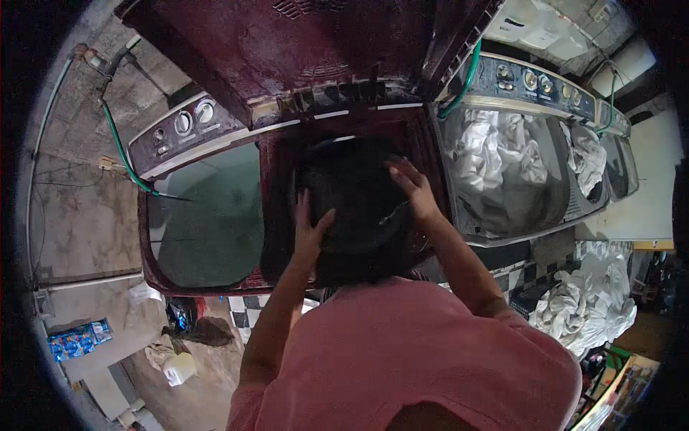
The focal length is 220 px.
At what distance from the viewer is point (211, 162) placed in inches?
29.44

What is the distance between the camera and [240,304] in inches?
51.80

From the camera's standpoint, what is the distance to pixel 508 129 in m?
0.619

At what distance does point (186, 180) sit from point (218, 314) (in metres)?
1.098

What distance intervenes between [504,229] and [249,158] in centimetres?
96.1

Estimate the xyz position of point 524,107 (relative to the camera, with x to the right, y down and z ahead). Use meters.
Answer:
(0.533, -0.342, 0.470)

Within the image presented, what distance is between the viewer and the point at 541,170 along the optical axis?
582 mm

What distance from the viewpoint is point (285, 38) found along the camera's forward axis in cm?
24.6

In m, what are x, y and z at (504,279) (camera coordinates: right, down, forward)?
(1.142, 0.482, 1.333)

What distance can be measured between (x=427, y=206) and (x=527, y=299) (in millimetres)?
1594

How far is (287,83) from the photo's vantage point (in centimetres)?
34.7

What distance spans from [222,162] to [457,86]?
87.1cm

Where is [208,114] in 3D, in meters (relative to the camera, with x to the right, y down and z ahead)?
(-0.339, -0.235, 0.390)

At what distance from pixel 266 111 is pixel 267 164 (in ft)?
0.433

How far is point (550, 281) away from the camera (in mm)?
1197

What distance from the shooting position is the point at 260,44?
24.5cm

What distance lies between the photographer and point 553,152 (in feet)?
1.787
